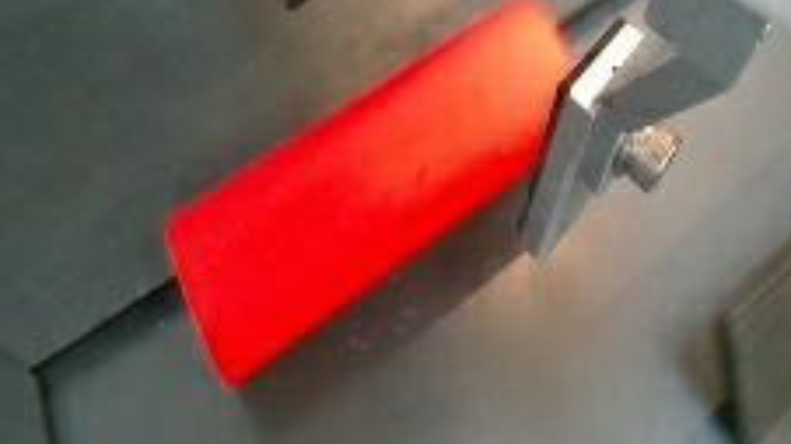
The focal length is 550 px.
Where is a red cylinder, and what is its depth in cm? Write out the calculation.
Pixel: (274, 249)
Edge pixels: (192, 307), (567, 57)
Span in pixels = sqrt((567 - 192)^2 + (307 - 57)^2) = 451 px
Real span ≈ 14.8 cm
Depth = focal length * real span / span in pixels = 550 * 14.8 / 451 = 18.0 cm
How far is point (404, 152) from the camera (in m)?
0.187
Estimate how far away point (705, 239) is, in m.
0.220
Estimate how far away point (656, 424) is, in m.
0.189
